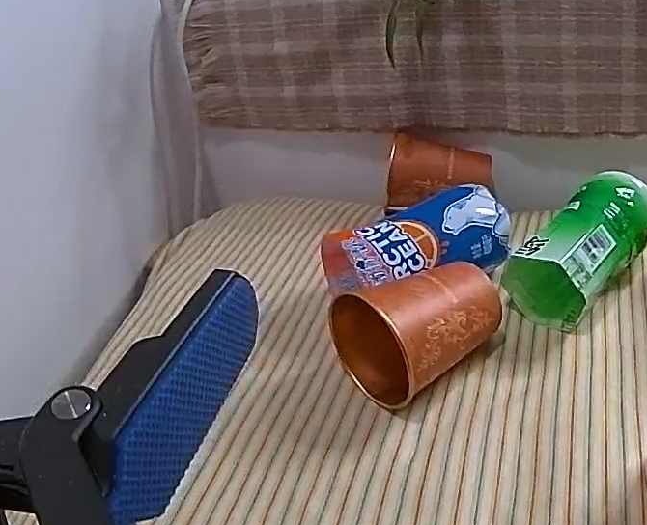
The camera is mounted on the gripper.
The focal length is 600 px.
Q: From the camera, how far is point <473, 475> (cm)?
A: about 29.3cm
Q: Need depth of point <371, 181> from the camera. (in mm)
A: about 545mm
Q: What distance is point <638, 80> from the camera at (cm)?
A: about 40.9cm
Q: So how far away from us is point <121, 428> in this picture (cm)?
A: about 7.9cm
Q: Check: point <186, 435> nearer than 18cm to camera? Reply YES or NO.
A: YES
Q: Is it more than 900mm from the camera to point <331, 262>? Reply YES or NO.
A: NO
